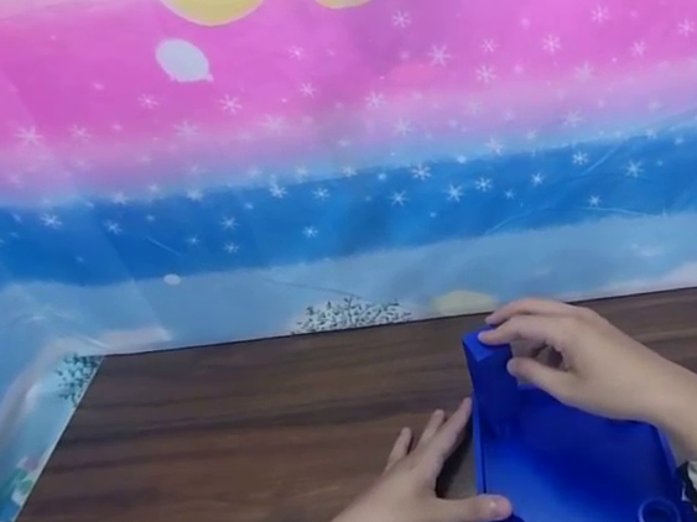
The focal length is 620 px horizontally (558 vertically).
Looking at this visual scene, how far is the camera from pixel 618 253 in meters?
0.615

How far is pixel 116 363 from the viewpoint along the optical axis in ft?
2.525

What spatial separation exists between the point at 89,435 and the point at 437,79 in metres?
0.510

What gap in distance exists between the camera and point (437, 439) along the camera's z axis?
527mm

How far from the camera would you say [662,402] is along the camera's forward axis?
0.389 metres

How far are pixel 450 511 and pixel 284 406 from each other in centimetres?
22.6

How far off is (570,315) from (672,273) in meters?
0.275

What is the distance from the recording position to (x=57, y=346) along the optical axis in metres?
0.772

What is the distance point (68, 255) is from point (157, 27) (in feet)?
0.939

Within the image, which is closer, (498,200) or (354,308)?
(498,200)

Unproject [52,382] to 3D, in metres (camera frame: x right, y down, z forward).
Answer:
(-0.312, 0.142, 0.778)

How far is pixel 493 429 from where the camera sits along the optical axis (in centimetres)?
55.9

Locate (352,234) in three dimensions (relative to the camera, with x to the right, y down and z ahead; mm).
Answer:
(6, -30, 628)

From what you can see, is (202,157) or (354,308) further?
(354,308)

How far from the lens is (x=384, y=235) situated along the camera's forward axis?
0.627 metres

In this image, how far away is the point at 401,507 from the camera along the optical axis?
477 millimetres

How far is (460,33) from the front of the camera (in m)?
0.484

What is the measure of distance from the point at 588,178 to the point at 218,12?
14.00 inches

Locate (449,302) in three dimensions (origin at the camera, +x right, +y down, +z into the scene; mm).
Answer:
(110, 51, 677)

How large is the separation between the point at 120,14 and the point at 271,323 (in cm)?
37.1
